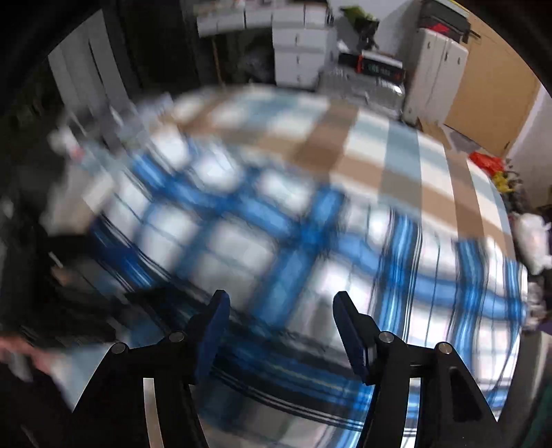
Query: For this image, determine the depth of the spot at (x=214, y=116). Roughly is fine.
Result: About 13 inches.
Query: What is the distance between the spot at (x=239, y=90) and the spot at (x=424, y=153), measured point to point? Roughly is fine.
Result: About 16 inches.
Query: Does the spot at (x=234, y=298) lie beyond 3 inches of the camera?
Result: Yes.
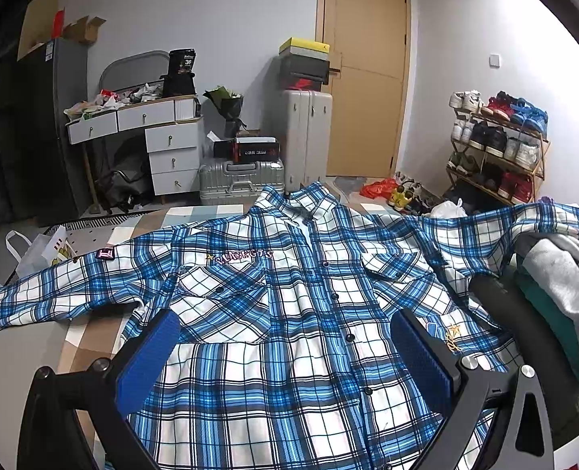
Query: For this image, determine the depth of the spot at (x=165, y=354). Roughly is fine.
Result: About 3 inches.
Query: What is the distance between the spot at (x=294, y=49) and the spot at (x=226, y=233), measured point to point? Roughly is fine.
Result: About 52 inches.
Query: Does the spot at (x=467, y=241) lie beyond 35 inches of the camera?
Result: No.
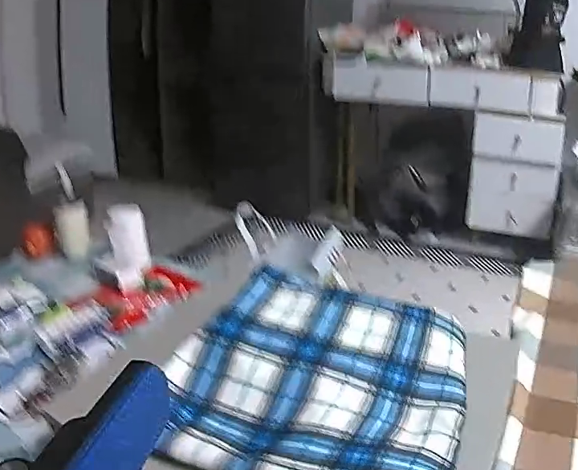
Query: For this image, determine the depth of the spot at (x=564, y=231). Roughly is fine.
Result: About 54 inches.
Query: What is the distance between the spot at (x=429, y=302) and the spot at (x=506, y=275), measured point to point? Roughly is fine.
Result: About 14 inches.
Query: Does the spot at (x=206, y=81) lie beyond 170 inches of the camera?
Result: No.
